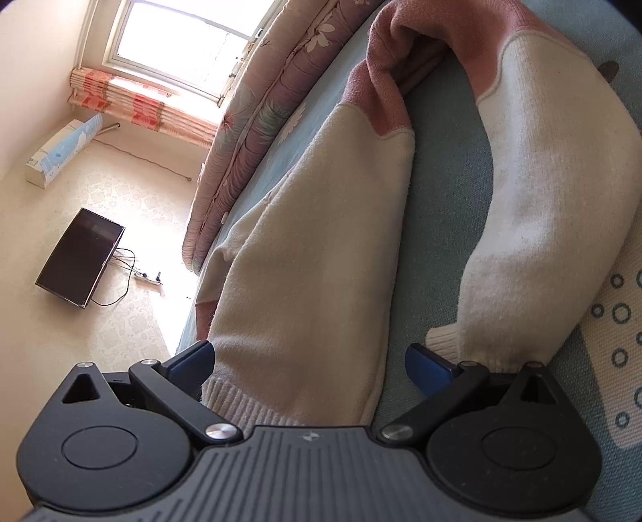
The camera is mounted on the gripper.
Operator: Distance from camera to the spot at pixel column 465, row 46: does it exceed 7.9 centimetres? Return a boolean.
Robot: true
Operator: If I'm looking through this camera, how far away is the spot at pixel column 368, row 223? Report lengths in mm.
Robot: roughly 184 millimetres
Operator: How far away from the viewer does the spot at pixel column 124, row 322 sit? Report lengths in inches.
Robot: roughly 68.9 inches
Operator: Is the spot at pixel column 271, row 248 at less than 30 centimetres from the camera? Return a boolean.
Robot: true
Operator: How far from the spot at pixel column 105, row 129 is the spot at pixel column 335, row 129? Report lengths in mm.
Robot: roughly 3190 millimetres
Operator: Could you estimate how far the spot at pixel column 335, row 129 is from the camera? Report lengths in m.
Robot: roughly 0.198 metres
